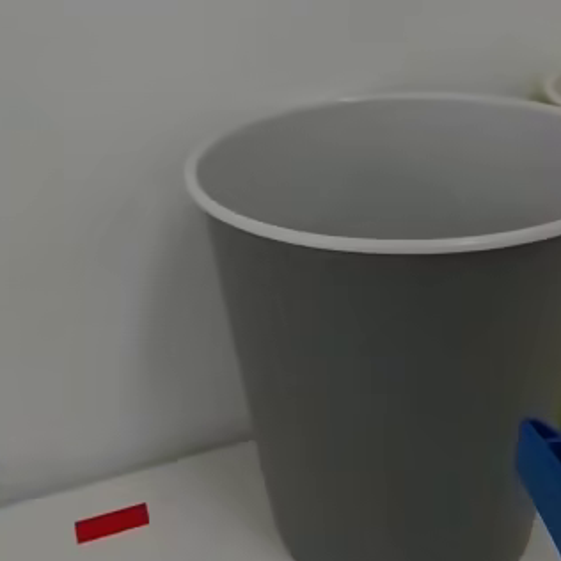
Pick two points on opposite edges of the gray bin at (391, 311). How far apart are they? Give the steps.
Real span ≈ 26.9 cm
Edge pixels: (395, 96), (516, 560)
Span in pixels = √((516 - 395)² + (560 - 96)²) = 480 px
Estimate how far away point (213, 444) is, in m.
0.506
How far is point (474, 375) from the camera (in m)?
0.287
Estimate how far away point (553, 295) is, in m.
0.276
